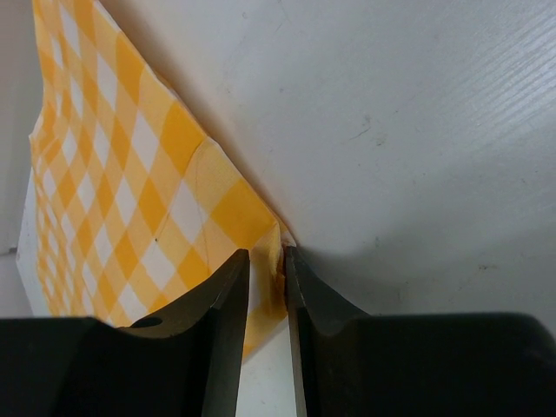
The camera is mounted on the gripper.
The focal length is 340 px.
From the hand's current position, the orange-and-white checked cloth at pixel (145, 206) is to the left.
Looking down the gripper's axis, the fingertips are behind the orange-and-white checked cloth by 6.3 cm.
